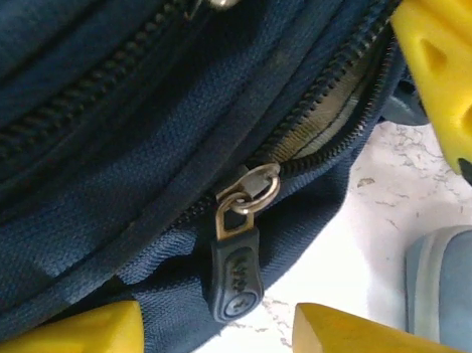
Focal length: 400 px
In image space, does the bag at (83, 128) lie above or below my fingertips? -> above
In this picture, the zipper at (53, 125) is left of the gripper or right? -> left
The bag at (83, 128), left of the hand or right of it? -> left
